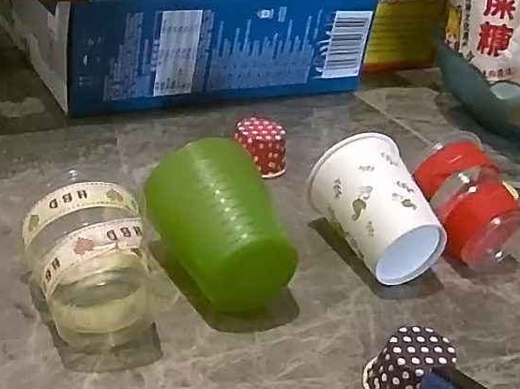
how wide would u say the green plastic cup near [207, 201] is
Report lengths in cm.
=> 6.2 centimeters
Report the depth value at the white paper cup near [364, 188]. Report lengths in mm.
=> 422 millimeters
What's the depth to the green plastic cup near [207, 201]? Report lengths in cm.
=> 38.1 centimeters
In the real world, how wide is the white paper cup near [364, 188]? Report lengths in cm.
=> 5.6 centimeters
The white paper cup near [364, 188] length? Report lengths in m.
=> 0.098 meters
